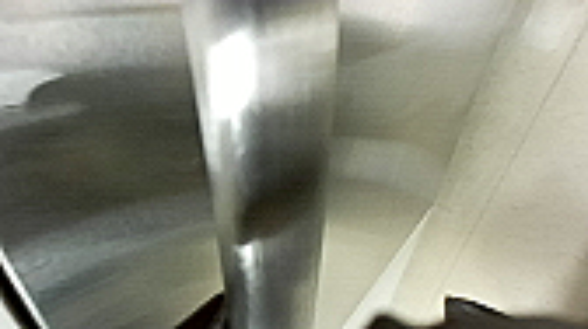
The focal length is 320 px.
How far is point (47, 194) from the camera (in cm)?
10.2
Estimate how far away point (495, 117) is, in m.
0.68
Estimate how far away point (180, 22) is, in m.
0.11
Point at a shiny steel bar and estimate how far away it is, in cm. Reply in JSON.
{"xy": [260, 40], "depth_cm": 7.4}
